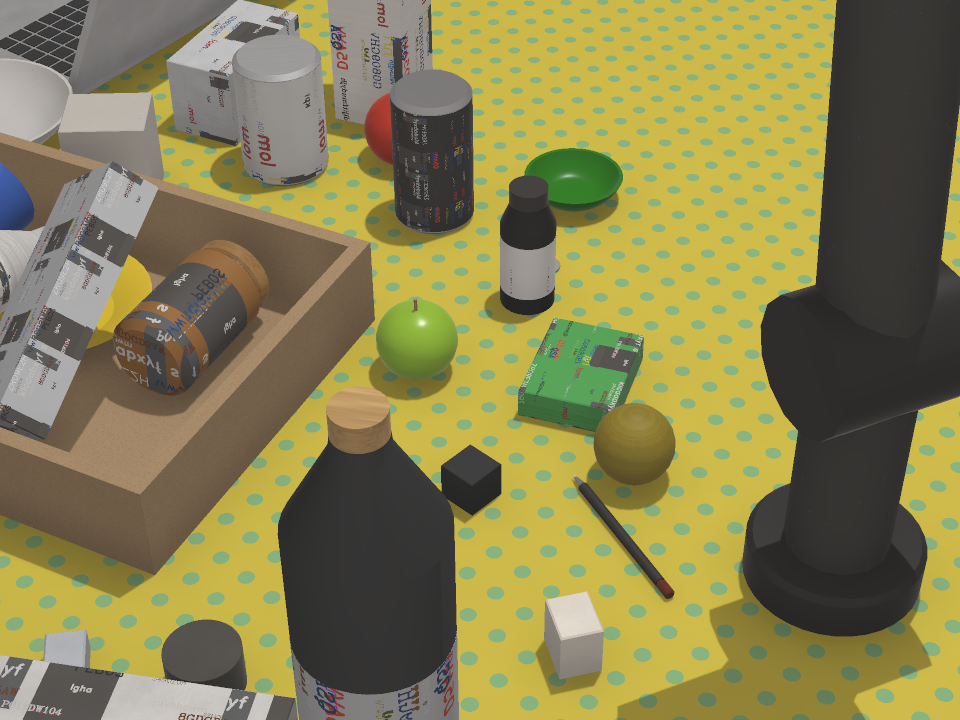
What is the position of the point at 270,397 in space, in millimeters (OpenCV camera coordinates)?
(-148, 27, 1248)

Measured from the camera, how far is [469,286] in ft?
4.610

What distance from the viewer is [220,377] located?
1.318 meters

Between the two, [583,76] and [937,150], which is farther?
[583,76]

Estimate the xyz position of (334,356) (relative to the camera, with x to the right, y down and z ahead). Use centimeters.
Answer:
(-10.9, -0.3, 132.5)

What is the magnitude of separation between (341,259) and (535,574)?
11.58 inches

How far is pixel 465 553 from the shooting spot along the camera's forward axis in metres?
1.182

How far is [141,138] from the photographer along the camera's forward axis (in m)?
1.435

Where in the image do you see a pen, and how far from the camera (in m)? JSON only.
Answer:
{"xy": [625, 539], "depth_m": 1.181}

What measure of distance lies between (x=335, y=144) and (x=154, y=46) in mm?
237

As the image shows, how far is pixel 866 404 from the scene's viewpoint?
998 mm

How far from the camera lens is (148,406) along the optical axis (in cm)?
129.3

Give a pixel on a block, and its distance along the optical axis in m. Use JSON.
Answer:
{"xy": [471, 479], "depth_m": 1.194}

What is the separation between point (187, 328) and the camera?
126.9 cm

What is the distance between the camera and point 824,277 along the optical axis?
1.001 meters

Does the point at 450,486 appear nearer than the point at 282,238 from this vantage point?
Yes

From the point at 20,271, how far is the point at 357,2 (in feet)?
1.282

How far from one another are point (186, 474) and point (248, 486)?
0.073 m
